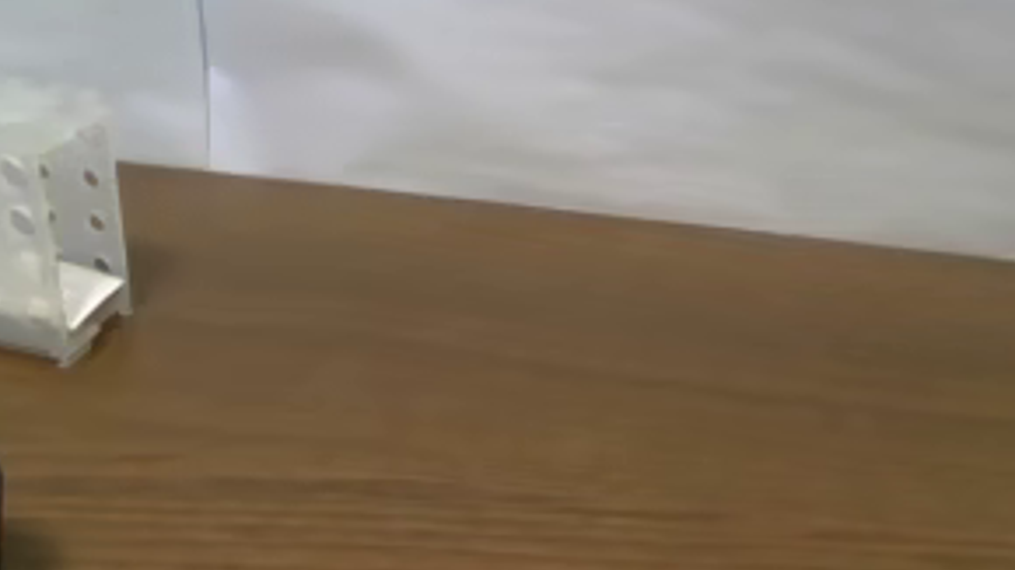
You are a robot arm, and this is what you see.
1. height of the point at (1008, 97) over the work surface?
9.1 cm
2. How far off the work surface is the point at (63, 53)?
5.8 cm
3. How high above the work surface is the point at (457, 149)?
2.9 cm
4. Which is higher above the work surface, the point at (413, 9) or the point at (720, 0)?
the point at (720, 0)
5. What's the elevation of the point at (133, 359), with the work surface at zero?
0.0 cm
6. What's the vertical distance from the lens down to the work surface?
25.2 cm
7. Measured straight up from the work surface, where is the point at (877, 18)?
12.2 cm
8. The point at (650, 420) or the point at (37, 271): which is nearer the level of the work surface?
the point at (650, 420)
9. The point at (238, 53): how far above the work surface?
6.7 cm
